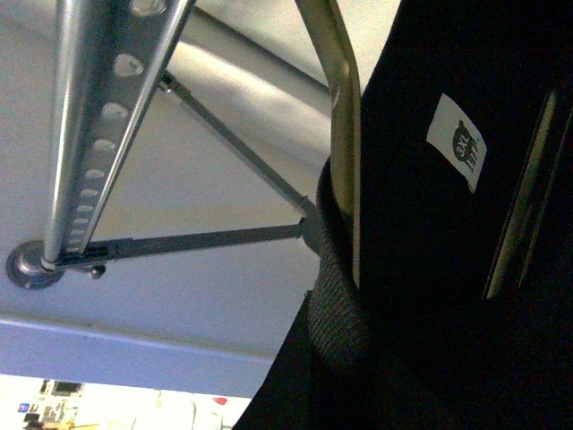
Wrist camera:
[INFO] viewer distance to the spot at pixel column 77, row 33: 0.185 m
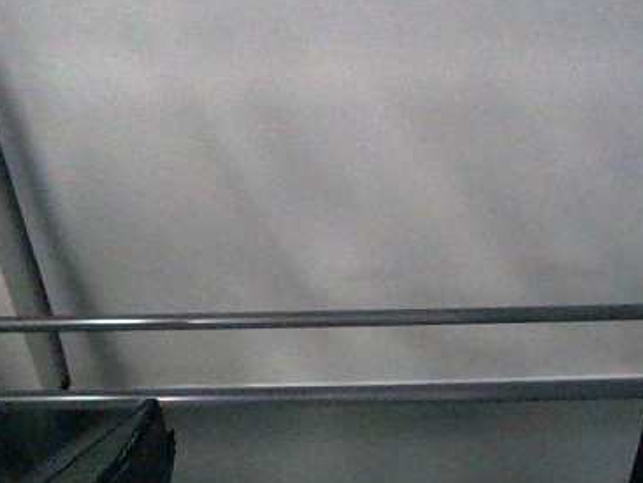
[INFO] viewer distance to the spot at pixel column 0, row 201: 1.420 m
